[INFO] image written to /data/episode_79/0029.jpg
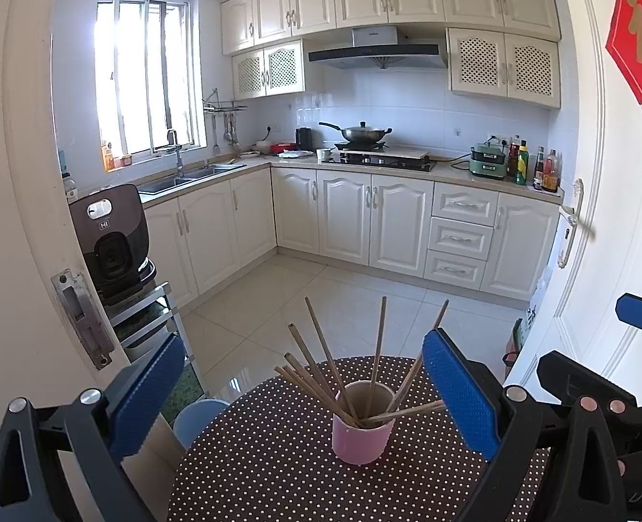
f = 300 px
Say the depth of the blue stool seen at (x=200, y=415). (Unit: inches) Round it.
35
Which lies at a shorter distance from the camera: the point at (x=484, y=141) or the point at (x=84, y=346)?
point at (x=84, y=346)
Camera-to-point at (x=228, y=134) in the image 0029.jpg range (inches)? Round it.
94
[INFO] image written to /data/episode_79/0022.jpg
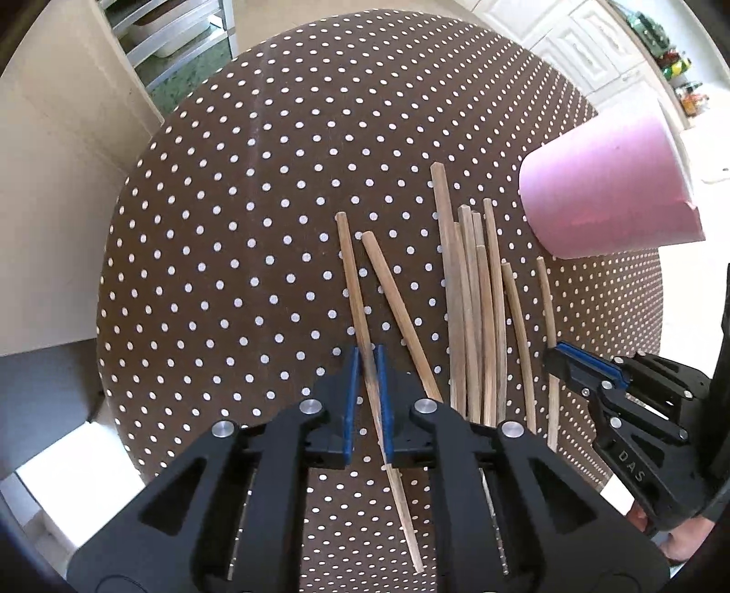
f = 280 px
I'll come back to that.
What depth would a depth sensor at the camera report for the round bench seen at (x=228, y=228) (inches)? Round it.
5
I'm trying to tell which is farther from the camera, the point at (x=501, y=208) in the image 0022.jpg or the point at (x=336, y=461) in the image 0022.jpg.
point at (x=501, y=208) in the image 0022.jpg
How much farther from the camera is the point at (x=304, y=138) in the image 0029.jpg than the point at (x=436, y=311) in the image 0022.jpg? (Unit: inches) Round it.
87
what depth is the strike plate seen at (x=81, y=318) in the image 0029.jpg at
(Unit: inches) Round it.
10
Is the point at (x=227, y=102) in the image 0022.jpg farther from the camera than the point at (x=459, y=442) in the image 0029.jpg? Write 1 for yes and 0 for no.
0
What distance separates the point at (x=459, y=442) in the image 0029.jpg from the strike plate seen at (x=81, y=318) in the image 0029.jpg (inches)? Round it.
21
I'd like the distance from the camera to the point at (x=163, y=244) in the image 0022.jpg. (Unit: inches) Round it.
5
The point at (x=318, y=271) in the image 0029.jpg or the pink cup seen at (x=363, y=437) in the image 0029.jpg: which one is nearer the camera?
pink cup seen at (x=363, y=437) in the image 0029.jpg
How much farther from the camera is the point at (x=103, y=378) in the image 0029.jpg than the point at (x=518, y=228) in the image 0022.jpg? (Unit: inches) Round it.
5
